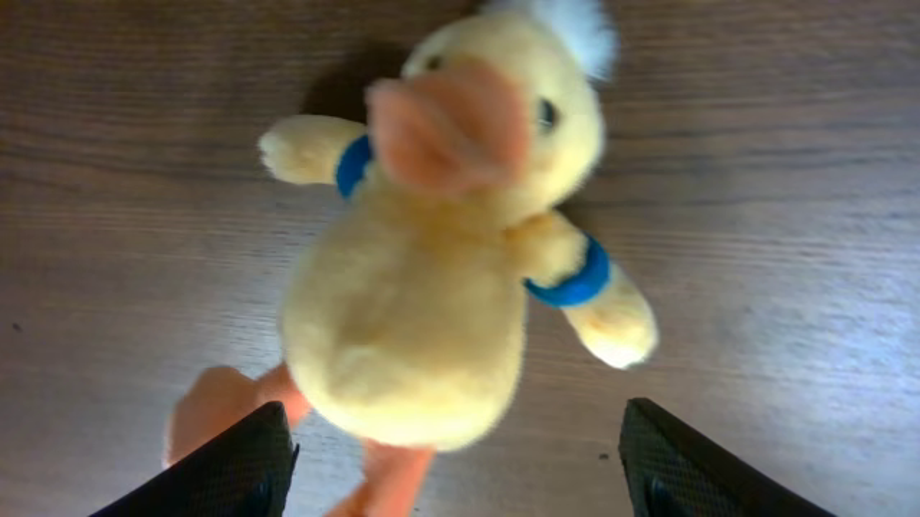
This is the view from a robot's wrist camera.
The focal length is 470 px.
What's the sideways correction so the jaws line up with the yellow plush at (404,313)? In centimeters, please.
1.2 centimeters to the left
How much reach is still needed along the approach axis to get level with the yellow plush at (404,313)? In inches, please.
0.7 inches
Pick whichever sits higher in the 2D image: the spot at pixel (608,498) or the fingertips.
the fingertips
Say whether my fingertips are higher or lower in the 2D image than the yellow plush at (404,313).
lower
